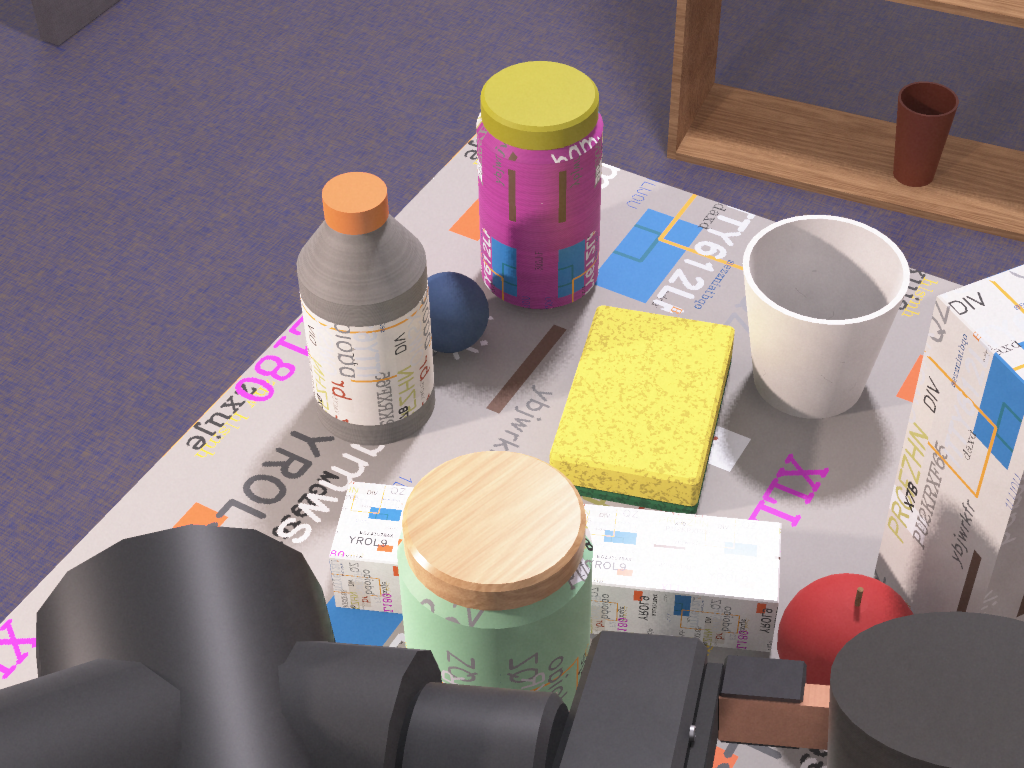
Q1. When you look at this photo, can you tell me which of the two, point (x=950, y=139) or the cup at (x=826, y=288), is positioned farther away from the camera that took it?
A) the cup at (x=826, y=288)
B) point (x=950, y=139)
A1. B) point (x=950, y=139)

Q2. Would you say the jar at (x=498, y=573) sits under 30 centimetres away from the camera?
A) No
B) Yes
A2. A) No

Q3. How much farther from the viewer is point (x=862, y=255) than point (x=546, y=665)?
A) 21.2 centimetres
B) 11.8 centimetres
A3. A) 21.2 centimetres

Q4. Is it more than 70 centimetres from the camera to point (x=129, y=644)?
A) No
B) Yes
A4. A) No

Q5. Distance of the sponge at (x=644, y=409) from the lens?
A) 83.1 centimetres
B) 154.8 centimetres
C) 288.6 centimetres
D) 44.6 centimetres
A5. A) 83.1 centimetres

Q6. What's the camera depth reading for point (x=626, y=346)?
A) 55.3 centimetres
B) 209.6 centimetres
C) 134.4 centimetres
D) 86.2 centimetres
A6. D) 86.2 centimetres

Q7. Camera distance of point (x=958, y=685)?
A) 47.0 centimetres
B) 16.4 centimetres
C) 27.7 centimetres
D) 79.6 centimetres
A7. A) 47.0 centimetres

